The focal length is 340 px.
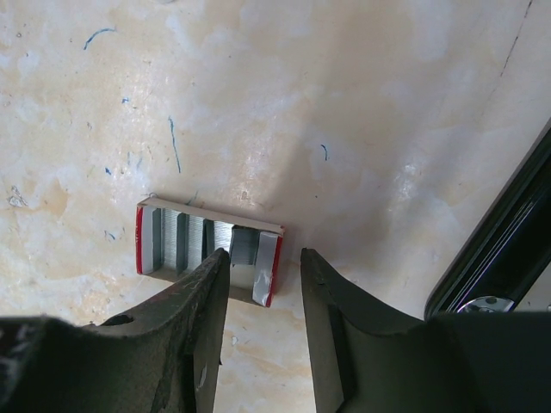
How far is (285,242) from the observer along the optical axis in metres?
0.152

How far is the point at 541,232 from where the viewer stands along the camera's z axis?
120mm

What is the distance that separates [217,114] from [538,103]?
0.119m

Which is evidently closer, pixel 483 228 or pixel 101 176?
pixel 483 228

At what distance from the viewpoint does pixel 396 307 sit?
0.151 metres

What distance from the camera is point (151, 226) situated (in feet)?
0.513

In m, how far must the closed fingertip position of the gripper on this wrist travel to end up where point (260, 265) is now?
0.006

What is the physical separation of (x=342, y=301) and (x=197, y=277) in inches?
1.80

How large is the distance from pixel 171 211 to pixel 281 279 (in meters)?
0.060

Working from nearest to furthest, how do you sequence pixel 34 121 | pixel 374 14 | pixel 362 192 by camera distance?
pixel 374 14, pixel 362 192, pixel 34 121

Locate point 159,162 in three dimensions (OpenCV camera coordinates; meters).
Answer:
(-0.053, -0.022, 0.154)

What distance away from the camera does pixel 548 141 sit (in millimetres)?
116

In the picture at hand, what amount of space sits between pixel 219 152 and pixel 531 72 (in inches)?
4.66

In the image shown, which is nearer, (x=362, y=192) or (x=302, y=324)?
(x=362, y=192)

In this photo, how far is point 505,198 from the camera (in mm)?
124

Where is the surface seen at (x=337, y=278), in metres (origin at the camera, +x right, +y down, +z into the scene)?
(0.019, 0.022, 0.105)

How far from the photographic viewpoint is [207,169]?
0.150 meters

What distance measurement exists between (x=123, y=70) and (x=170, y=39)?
26mm

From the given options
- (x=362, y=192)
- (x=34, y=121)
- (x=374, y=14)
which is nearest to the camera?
(x=374, y=14)

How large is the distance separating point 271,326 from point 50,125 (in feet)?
0.477

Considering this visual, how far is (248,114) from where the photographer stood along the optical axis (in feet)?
0.455

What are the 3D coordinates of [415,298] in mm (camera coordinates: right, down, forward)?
(62, 39, 148)

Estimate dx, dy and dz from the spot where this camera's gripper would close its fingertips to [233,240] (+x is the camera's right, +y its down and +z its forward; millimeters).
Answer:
(-15, -6, 4)

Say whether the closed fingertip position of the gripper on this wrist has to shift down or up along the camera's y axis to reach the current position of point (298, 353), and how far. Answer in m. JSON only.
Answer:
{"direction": "down", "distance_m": 0.053}

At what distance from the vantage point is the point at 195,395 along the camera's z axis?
0.079 meters

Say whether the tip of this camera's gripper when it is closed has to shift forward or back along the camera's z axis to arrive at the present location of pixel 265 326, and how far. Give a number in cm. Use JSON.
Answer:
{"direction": "forward", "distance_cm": 2.0}

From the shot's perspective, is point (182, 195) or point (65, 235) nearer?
point (182, 195)
